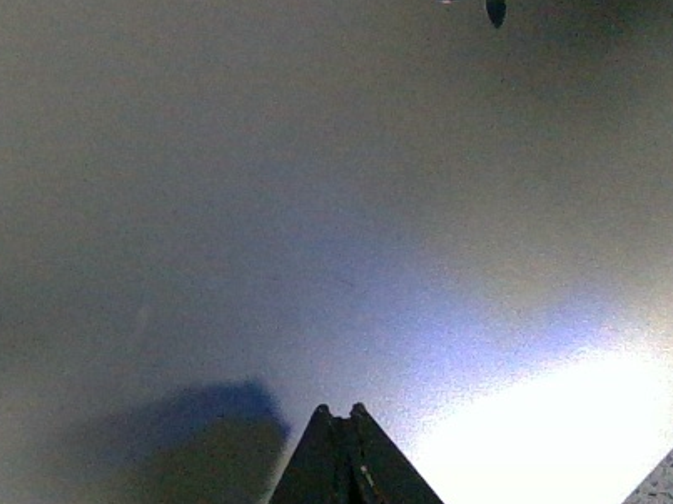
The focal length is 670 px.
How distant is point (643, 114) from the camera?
0.139 meters

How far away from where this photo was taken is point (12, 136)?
0.337ft

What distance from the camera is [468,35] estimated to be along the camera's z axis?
0.129 meters

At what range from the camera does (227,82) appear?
114 mm

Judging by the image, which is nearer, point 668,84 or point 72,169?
point 72,169

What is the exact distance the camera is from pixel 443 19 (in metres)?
0.128

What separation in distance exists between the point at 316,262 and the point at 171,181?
2.8cm

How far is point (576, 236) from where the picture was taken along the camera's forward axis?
0.130m

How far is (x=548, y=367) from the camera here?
0.409 feet

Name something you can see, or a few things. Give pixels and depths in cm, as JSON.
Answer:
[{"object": "lid", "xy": [156, 164], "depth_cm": 10.8}]

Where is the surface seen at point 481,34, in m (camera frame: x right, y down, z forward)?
(0.027, -0.041, 0.130)

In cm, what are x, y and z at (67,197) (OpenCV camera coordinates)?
(-4.3, -0.9, 10.4)

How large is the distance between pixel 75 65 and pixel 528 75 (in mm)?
82

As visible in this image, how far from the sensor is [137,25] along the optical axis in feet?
0.363

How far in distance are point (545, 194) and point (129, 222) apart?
0.249ft

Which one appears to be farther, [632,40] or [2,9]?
[632,40]
